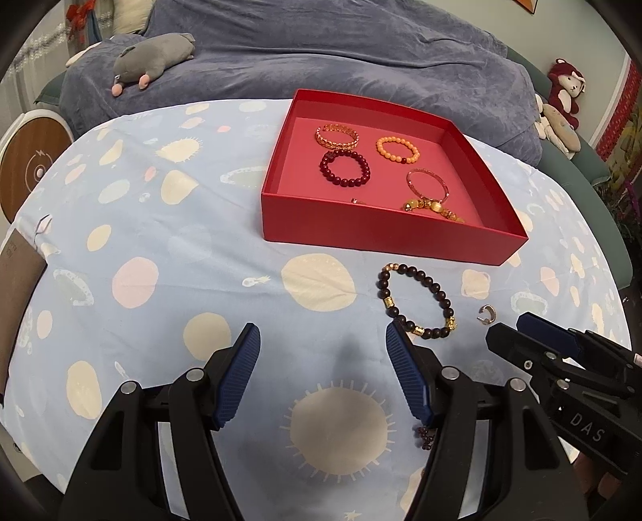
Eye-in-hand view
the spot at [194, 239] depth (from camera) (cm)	18.0
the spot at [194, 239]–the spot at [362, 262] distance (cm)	13.6
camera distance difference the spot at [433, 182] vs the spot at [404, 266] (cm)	8.2
